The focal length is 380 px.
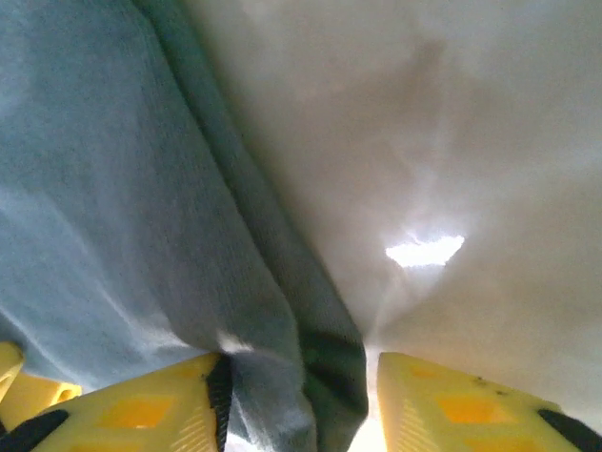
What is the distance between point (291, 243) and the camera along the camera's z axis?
0.082 m

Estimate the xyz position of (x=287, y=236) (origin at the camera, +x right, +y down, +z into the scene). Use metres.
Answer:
(-0.003, 0.002, 0.081)

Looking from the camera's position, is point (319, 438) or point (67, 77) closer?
point (67, 77)

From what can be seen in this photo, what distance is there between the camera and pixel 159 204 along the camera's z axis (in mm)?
78

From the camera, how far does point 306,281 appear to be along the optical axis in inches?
3.34

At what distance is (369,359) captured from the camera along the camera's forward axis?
9.9cm

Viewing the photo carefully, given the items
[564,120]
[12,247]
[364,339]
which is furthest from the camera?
[12,247]

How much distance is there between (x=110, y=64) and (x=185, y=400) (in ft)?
0.208

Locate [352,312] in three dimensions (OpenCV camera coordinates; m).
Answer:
(0.013, 0.021, 0.091)

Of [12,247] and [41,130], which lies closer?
[41,130]

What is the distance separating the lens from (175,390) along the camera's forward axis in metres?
0.071

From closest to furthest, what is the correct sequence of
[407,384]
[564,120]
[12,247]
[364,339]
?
[564,120] < [407,384] < [364,339] < [12,247]

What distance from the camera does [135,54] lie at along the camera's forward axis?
0.219 feet

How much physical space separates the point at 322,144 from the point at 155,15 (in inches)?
1.45

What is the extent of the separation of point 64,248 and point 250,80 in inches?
3.22

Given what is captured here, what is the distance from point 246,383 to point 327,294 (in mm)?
31

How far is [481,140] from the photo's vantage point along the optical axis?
5.6 cm

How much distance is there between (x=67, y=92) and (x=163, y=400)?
0.064m

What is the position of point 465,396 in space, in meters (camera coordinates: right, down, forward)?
(0.031, 0.032, 0.070)

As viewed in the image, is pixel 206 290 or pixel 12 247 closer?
pixel 206 290

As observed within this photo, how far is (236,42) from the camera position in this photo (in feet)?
0.213

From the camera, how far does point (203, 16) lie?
2.56 inches

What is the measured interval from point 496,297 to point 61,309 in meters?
0.135
